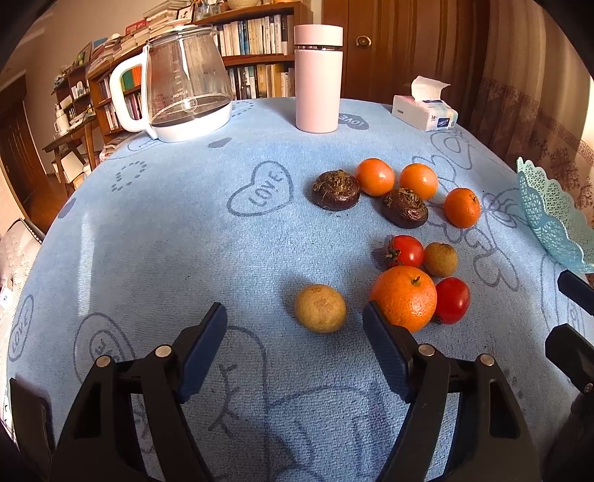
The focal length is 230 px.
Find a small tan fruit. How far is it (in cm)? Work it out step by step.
Pixel: (320, 308)
Endpoints: (294, 308), (346, 308)
Apparent size = 346 - 294 = 52 px
Physical size ≈ 2.7 cm
Depth = focal length · physical size / apparent size = 230 · 2.7 / 52 = 11.9 cm
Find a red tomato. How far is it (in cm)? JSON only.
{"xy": [452, 290], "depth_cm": 11.1}
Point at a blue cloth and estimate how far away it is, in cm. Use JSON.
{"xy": [172, 230], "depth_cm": 17.0}
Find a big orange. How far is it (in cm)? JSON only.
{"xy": [405, 293], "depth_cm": 10.4}
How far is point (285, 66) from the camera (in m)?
0.774
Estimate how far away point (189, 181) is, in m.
0.213
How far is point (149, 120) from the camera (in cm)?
27.0
